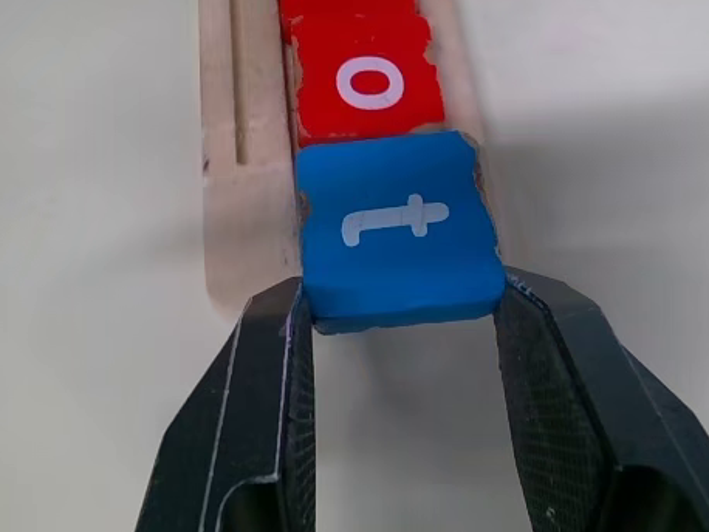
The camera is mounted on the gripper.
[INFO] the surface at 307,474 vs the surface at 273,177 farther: the surface at 273,177
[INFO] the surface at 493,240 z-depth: 95 millimeters
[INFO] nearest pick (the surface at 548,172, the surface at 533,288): the surface at 533,288
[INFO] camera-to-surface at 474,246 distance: 94 millimeters
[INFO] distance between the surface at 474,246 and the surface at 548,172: 39 millimeters
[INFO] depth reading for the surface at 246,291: 113 millimeters
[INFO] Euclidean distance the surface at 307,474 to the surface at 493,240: 46 millimeters
